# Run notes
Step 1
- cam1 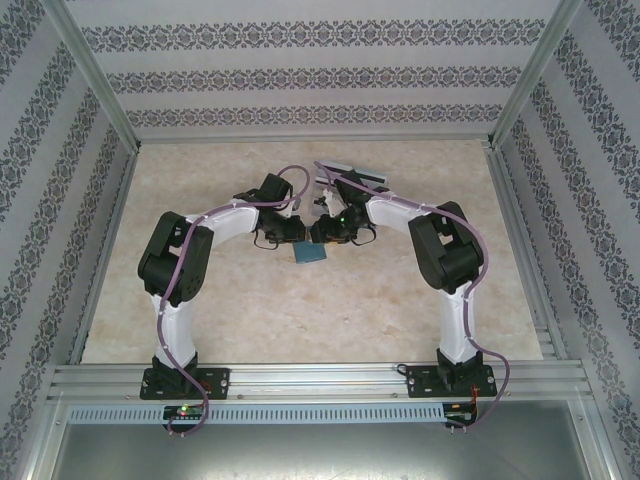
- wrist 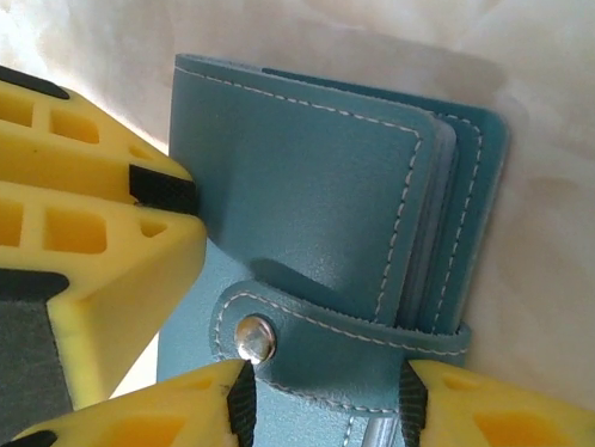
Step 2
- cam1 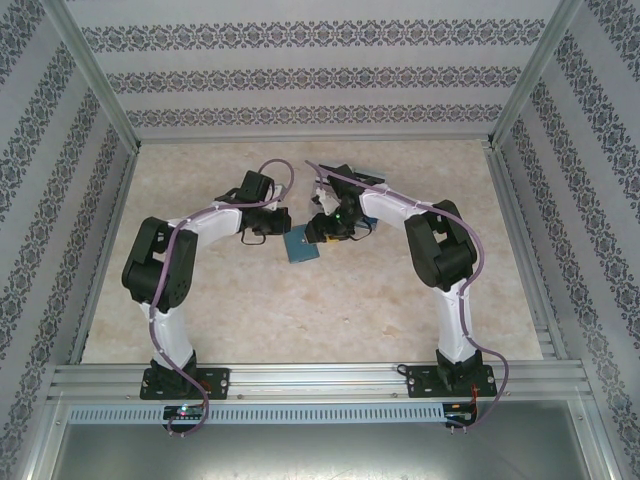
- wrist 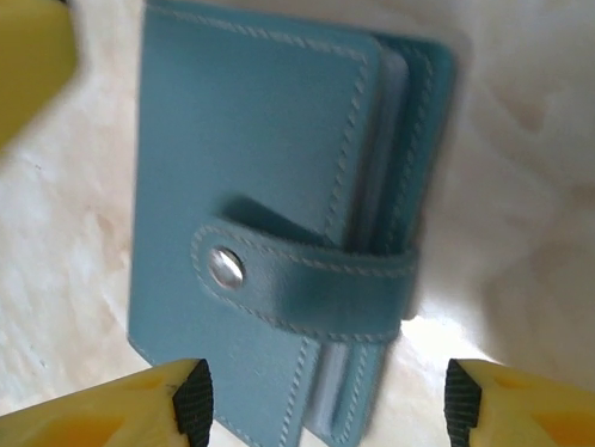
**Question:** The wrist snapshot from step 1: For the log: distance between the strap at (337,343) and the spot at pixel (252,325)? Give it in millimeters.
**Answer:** around 19 mm

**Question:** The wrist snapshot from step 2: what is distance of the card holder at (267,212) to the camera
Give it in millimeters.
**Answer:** around 100 mm

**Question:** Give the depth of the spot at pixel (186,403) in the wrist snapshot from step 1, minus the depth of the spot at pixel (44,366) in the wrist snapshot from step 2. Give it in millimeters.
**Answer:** -159 mm

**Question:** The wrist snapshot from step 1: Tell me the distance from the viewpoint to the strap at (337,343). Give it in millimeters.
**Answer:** around 93 mm

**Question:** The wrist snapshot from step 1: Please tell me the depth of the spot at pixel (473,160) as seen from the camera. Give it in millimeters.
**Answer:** around 83 mm

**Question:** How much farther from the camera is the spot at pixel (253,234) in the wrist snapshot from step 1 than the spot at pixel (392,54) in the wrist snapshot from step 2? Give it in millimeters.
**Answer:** 22 mm

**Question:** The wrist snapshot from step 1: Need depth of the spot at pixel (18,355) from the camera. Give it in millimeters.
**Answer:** around 72 mm

